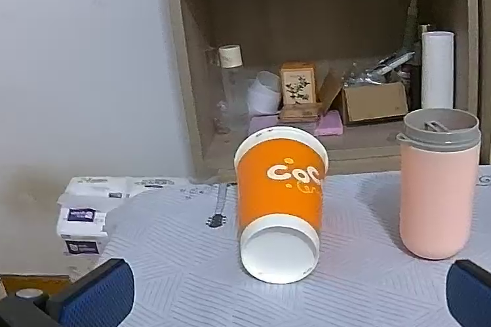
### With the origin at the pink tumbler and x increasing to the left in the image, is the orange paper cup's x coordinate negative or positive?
positive

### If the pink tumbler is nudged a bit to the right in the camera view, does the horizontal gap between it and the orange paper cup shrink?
no

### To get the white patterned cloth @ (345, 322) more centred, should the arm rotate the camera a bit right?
yes

